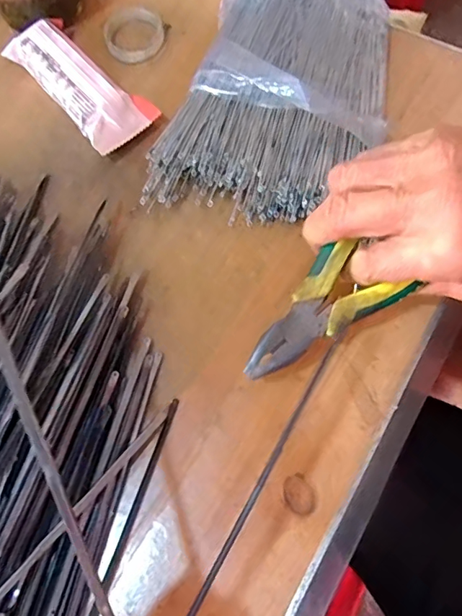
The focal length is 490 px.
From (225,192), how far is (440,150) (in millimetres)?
145

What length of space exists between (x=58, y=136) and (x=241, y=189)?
0.476 ft

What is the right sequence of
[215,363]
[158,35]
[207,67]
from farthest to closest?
[158,35] > [207,67] > [215,363]

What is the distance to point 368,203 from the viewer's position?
225 mm

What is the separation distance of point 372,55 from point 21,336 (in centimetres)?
30.2

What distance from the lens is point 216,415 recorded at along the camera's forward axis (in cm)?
28.3

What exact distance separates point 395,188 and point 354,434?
0.446 feet

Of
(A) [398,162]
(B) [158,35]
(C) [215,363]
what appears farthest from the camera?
(B) [158,35]

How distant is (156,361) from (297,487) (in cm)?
10.8

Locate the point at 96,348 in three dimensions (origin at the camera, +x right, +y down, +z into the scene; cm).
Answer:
(-7.9, 2.4, 28.6)

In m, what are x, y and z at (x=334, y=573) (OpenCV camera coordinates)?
(0.054, 0.138, 0.254)

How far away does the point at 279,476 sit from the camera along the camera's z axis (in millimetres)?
269

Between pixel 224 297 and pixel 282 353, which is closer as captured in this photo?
pixel 282 353

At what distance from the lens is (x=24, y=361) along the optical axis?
26.7 centimetres

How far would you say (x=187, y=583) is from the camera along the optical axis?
0.838ft

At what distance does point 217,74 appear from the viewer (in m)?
0.33

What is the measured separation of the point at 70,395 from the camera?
271mm

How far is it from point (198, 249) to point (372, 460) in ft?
0.54

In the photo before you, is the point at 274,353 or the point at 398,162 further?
the point at 274,353

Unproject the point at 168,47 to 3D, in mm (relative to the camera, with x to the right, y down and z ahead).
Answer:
(-49, -204, 378)

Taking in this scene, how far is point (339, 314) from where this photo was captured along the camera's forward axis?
0.25 meters

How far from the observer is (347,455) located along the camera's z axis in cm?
27.2

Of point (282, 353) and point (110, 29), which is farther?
point (110, 29)
